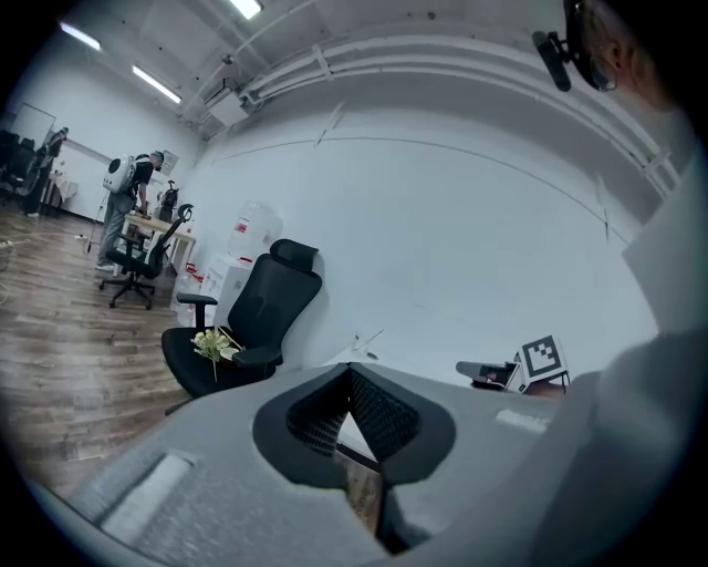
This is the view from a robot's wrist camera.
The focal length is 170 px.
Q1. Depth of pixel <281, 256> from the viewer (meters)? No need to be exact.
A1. Roughly 1.04 m.

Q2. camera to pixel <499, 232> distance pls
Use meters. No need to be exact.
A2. 0.74 m from the camera.

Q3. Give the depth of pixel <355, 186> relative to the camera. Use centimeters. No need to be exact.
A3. 108 cm, roughly.

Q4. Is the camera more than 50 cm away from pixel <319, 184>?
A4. Yes.

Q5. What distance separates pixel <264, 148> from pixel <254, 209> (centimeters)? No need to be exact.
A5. It's about 132 cm.

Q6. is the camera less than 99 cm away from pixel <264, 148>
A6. No.

